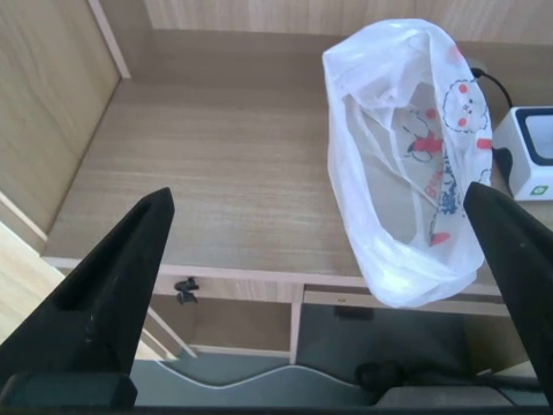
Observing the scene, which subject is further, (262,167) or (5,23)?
(262,167)

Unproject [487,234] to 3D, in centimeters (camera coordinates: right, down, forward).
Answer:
(6.4, 0.8, 11.6)

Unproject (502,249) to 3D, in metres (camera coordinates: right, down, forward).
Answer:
(0.064, 0.012, 0.107)

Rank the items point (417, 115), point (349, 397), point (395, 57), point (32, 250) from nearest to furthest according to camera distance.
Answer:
point (32, 250)
point (395, 57)
point (417, 115)
point (349, 397)

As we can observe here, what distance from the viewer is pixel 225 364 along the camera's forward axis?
1051 millimetres

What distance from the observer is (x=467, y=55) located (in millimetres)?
670

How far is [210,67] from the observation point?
0.653m

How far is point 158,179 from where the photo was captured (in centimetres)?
51.9

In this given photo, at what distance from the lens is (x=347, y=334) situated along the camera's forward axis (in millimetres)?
1094

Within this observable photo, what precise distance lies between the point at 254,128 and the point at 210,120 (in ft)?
0.225

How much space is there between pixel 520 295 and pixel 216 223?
0.407 meters

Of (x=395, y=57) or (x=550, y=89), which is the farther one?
(x=550, y=89)

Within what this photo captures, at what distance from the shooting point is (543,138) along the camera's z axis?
1.573 feet

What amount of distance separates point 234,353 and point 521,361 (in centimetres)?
68.5

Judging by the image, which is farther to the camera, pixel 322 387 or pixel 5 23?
pixel 322 387

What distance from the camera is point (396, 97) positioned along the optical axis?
57.2cm

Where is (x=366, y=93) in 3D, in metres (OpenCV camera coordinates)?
(0.131, -0.165, 0.561)

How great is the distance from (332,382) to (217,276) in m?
0.719

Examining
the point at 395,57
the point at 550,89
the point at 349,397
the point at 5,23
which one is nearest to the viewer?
the point at 5,23

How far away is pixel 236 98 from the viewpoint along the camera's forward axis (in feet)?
2.002

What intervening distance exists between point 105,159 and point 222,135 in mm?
167

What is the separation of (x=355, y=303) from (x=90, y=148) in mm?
445

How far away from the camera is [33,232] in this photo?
465 millimetres
